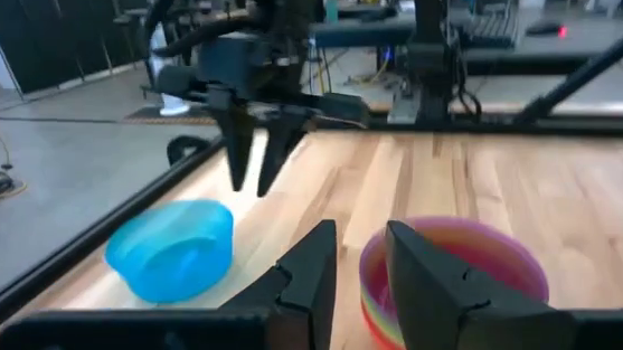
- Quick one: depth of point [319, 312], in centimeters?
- About 7.0 cm
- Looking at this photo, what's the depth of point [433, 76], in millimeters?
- About 594 mm
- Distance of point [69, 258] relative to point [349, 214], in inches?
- About 12.4 in
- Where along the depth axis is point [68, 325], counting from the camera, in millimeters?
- About 36 mm
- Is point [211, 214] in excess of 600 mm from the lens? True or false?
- False
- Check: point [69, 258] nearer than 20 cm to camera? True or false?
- False
